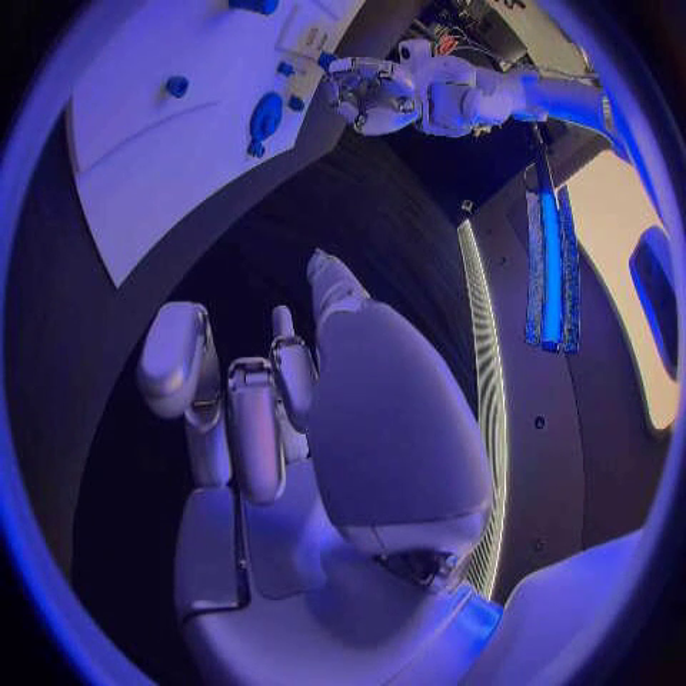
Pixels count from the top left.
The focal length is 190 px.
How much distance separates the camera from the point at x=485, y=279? 175.1 cm.
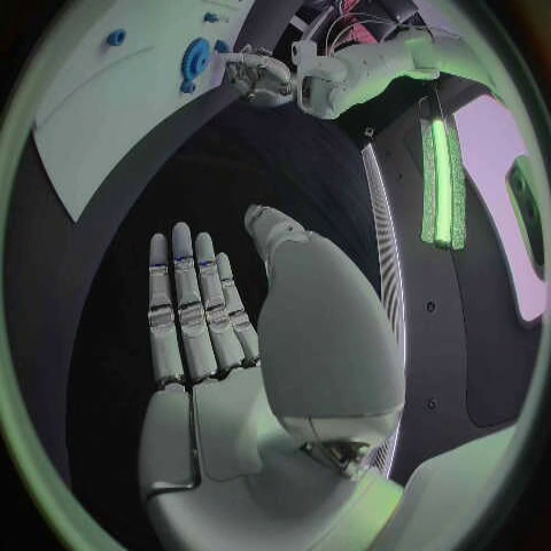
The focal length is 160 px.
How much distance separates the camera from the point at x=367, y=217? 154.4 cm.
